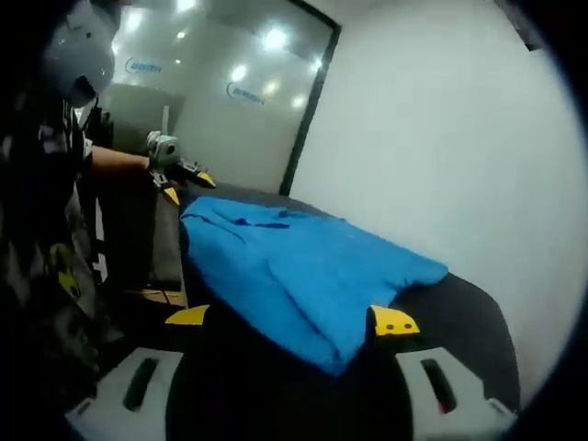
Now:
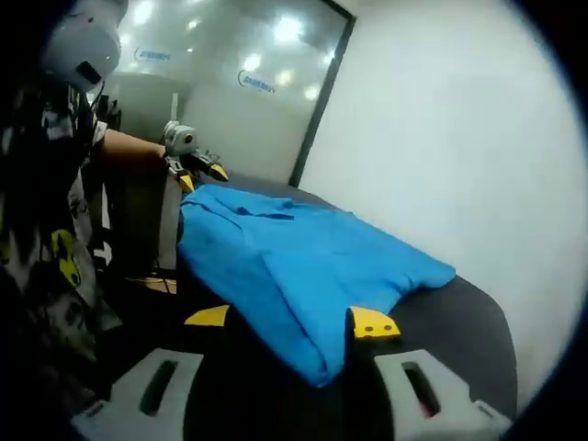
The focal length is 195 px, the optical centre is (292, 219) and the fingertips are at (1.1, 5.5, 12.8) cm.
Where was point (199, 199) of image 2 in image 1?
[199, 211]
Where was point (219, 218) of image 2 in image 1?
[220, 229]
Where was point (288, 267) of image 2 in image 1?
[293, 273]
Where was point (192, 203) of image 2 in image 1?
[193, 215]
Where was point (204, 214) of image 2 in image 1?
[205, 226]
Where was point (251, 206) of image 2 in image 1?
[249, 216]
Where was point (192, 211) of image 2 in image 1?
[194, 223]
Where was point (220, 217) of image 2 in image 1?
[220, 228]
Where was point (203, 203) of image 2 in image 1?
[203, 215]
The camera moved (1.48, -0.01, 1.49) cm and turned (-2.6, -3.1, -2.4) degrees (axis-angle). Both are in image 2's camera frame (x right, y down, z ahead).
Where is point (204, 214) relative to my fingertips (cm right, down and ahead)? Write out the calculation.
Same point in image 1: (205, 226)
Lens distortion: too large to triangulate
Estimated depth: about 25.6 cm
Right of the camera: about -12.5 cm
Down from the camera: about -0.8 cm
From the fingertips = (right, down, depth) - fingertips = (-12.5, -0.8, 25.6) - (1.1, 5.5, 12.8) = (-13.6, -6.3, 12.8) cm
Between the fingers? no
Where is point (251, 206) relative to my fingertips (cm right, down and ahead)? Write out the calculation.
Same point in image 1: (249, 216)
Lens distortion: small
Without the rotation = (249, 216) rotated by (2.6, 3.1, 2.4) degrees = (260, 206)
Parallax in x = 260 - 251 = 9 px, too small to triangulate
Estimated depth: about 36.4 cm
Right of the camera: about -7.9 cm
Down from the camera: about -2.6 cm
From the fingertips = (right, down, depth) - fingertips = (-7.9, -2.6, 36.4) - (1.1, 5.5, 12.8) = (-9.0, -8.1, 23.6) cm
Between the fingers? no
